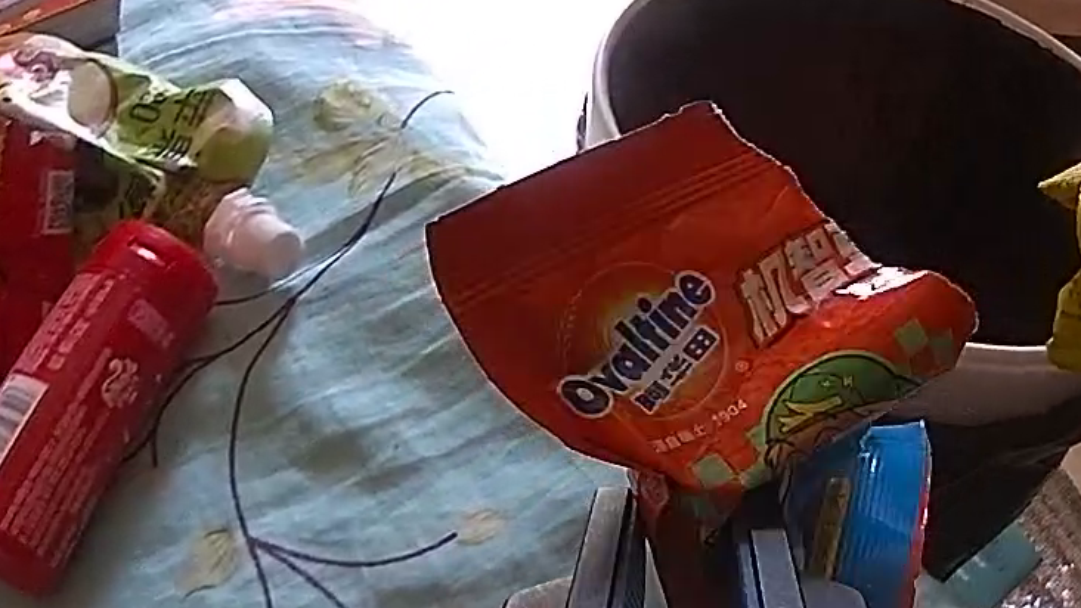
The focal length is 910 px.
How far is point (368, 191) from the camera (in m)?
0.24
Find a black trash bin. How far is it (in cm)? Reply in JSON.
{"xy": [864, 49], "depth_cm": 36.1}
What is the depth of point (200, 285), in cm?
20.1
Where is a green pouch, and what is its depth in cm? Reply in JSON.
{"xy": [157, 117], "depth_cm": 23.3}
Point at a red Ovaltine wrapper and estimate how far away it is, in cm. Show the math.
Position in the image: (702, 329)
Opposite edges: (613, 142), (797, 459)
Size in the image = sqrt((797 - 613)**2 + (459 - 142)**2) = 367 px
Physical size ~ 4.7 cm
Depth = focal length * physical size / size in the image = 910 * 4.7 / 367 = 11.7 cm
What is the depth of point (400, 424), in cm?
20.0
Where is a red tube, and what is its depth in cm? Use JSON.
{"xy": [76, 399], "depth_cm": 16.5}
